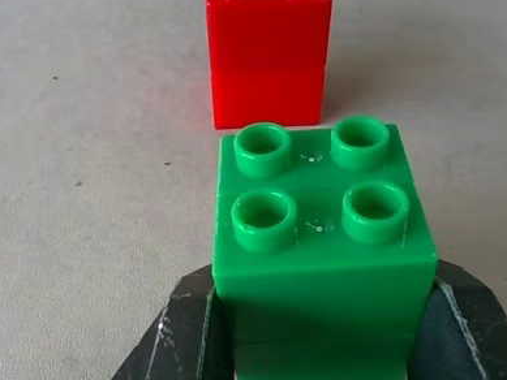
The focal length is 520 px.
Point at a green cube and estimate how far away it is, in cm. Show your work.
Location: (325, 254)
Opposite edges: (213, 259), (434, 247)
Apparent span = sqrt((434 - 213)^2 + (259 - 247)^2) = 221 px
True span ≈ 3.3 cm
Depth = focal length * true span / apparent span = 520 * 3.3 / 221 = 7.8 cm
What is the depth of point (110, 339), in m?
0.11
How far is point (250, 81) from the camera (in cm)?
14.4
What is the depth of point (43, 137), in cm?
15.5
